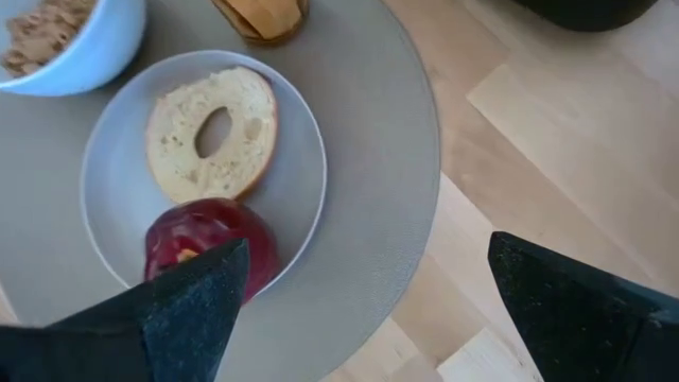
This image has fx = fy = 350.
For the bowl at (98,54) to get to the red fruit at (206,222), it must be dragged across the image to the right.
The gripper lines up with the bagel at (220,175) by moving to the left.
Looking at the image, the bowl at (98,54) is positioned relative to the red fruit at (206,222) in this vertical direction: up.
